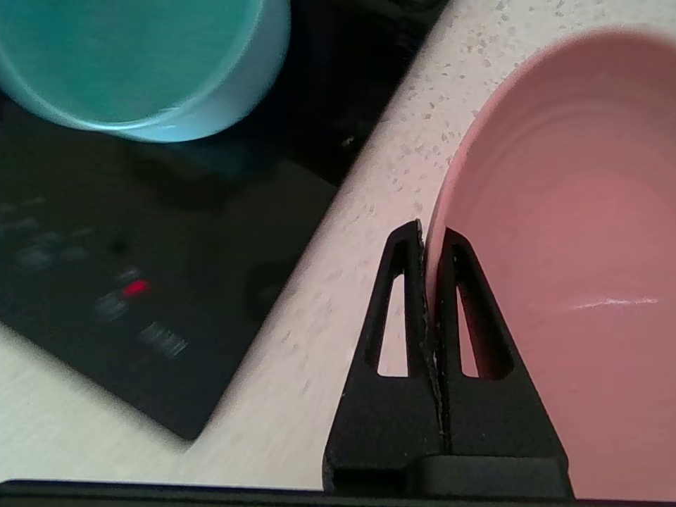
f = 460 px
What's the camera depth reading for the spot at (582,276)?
roughly 0.188 metres
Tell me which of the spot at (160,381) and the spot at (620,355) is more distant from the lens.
the spot at (160,381)
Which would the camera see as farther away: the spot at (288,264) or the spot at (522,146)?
the spot at (288,264)
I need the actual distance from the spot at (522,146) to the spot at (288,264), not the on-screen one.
roughly 0.115 metres
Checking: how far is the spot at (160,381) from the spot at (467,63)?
roughly 0.209 metres
